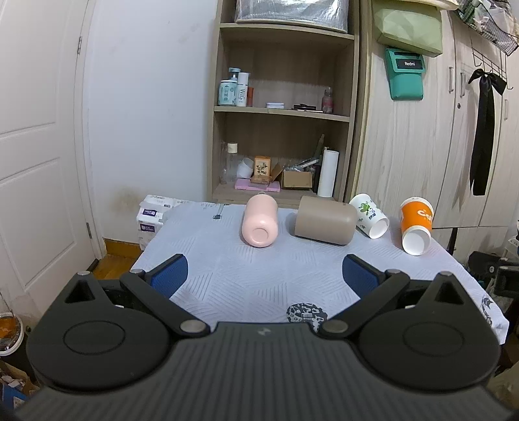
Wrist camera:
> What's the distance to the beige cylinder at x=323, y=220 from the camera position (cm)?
40.2 cm
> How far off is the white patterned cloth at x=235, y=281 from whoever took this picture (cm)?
30.9 cm
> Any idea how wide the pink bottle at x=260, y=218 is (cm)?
5.5 cm
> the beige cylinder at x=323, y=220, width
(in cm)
10.4 cm
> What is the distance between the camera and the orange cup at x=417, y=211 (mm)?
428 mm
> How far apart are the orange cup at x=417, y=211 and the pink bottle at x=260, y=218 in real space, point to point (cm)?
32.8 cm
